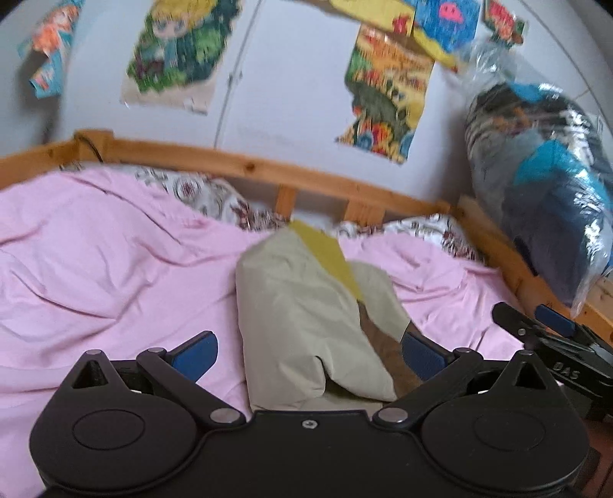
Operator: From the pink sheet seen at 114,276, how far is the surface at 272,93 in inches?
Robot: 23.1
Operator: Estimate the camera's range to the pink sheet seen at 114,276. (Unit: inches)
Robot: 12.5
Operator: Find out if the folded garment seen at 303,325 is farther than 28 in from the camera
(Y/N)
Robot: N
